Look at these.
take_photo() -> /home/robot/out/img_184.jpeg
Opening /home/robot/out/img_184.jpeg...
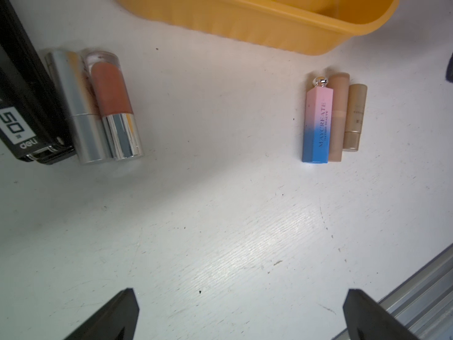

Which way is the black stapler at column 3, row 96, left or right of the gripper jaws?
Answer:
left
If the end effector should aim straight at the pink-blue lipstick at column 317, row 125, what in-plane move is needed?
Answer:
right 6.8 centimeters / up 4.4 centimeters
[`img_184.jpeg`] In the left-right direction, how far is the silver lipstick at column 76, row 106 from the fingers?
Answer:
left 12.4 centimeters
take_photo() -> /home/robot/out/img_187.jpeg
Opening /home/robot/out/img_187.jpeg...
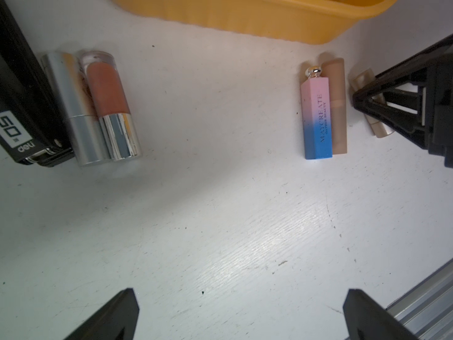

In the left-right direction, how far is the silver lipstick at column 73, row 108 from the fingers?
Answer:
left 12.6 centimeters
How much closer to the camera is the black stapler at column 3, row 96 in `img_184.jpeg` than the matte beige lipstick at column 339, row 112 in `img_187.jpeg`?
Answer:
7.4 centimeters
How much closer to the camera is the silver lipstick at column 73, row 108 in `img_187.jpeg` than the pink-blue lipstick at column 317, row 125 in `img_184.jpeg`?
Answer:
5.3 centimeters
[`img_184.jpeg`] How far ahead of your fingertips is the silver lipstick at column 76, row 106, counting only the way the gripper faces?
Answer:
9.6 centimeters
